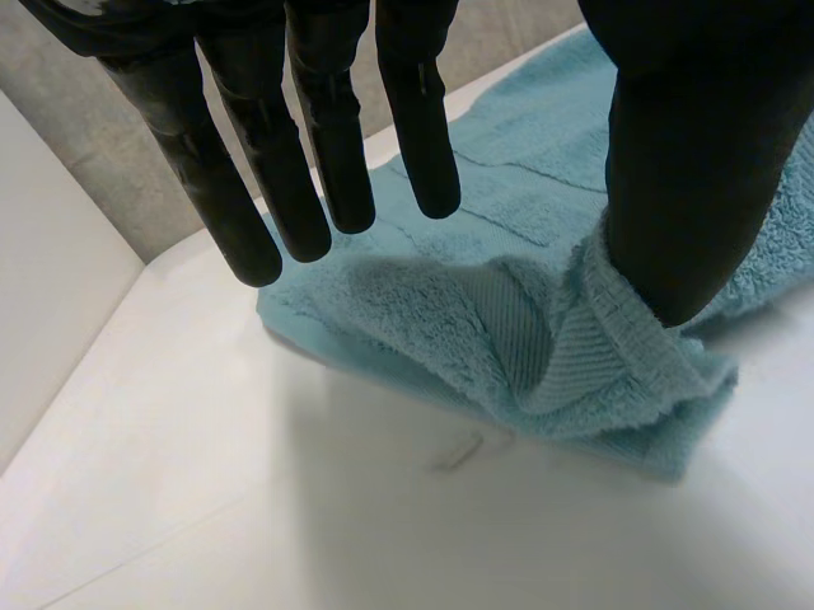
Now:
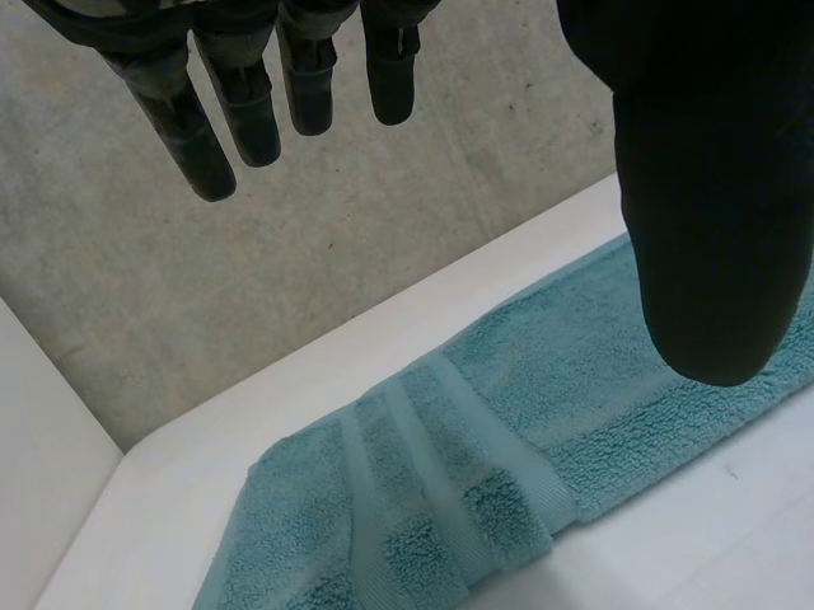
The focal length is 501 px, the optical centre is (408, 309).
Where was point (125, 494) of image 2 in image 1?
[149, 290]
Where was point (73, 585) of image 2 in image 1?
[108, 350]
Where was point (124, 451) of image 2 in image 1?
[145, 262]
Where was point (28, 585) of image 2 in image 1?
[69, 349]
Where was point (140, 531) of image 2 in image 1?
[164, 311]
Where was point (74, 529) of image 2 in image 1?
[105, 316]
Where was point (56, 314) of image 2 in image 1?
[63, 117]
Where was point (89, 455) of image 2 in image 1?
[112, 259]
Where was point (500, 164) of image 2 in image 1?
out of view
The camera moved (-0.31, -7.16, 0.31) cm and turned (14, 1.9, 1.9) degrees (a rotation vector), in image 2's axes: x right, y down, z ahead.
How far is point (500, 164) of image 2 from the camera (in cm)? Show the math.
In image 1: out of view, so can't triangulate
Depth ≈ 69.8 cm
